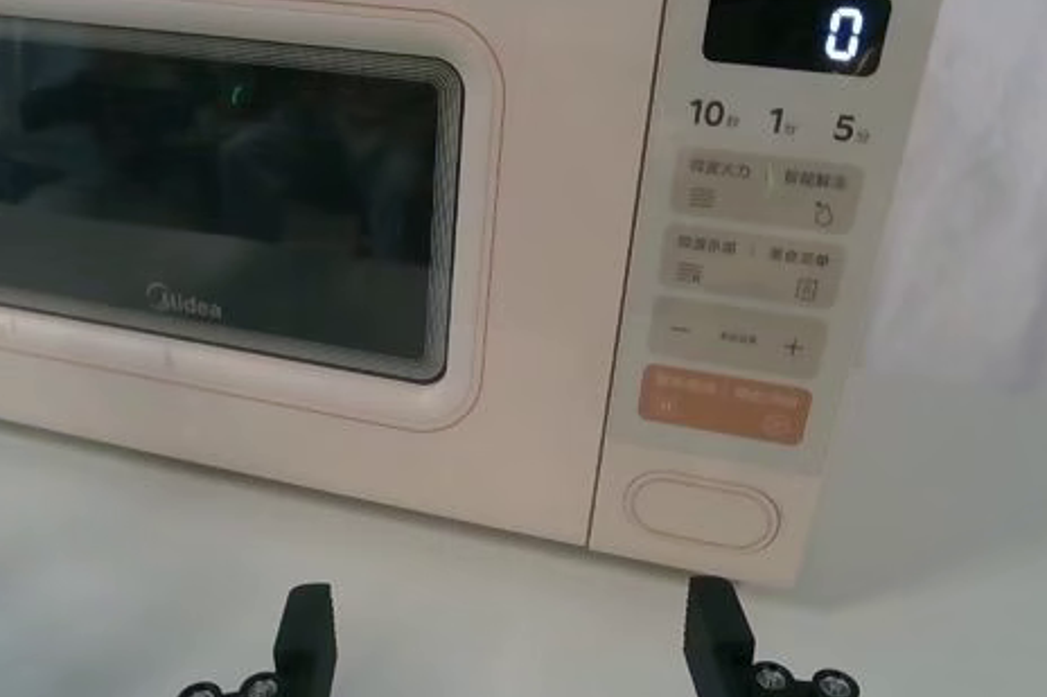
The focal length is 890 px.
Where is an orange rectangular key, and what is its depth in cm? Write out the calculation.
Position in the image: (723, 404)
Edges: (642, 390), (807, 418)
Apparent span = sqrt((807 - 642)^2 + (418 - 390)^2) = 167 px
True span ≈ 5.9 cm
Distance from the camera = focal length * true span / apparent span = 890 * 5.9 / 167 = 31.4 cm
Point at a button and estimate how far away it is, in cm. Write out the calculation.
Position in the image: (707, 513)
Edges: (623, 495), (778, 525)
Apparent span = sqrt((778 - 623)^2 + (525 - 495)^2) = 158 px
True span ≈ 5.9 cm
Distance from the camera = focal length * true span / apparent span = 890 * 5.9 / 158 = 33.2 cm
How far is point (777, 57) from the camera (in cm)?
27.7
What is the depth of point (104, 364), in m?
0.391
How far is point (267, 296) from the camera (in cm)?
36.3
